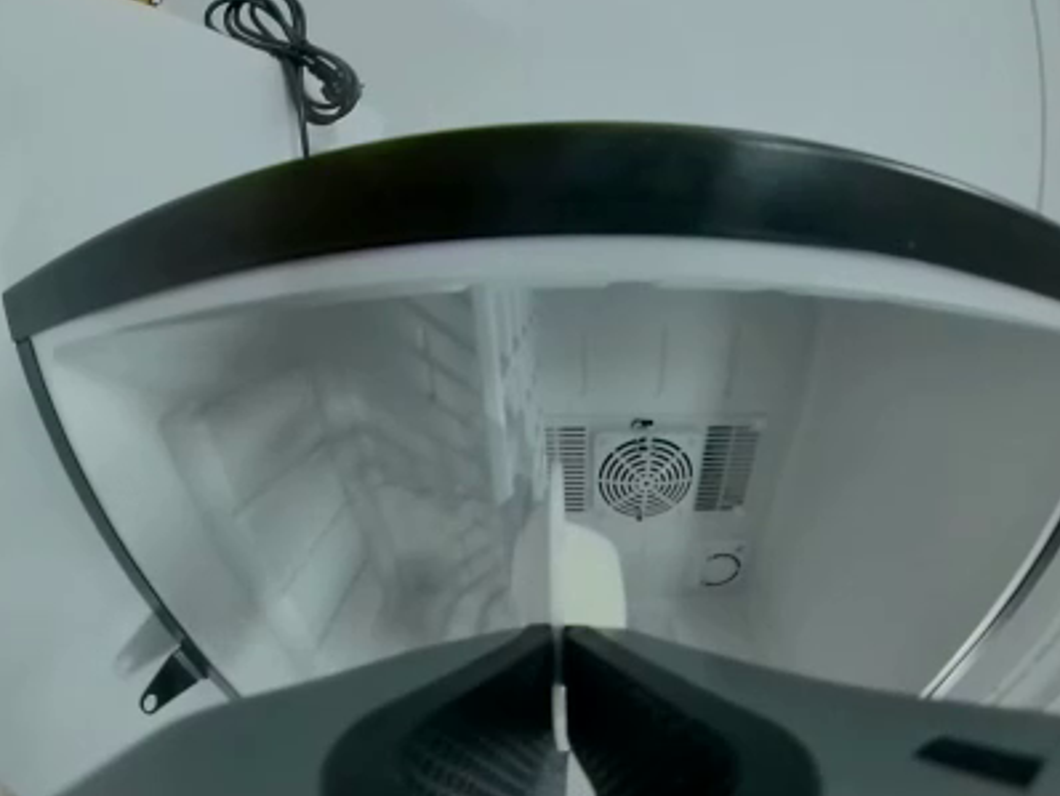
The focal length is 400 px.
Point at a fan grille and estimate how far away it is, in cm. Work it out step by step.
Location: (645, 475)
Endpoints: (602, 498), (688, 455)
Span in pixels = √((688 - 602)² + (498 - 455)²) = 96 px
Actual span ≈ 8.2 cm
Distance = focal length × actual span / span in pixels = 400 × 8.2 / 96 = 34.2 cm
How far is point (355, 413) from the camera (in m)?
0.31
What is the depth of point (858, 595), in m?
0.23
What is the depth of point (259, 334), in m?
0.20
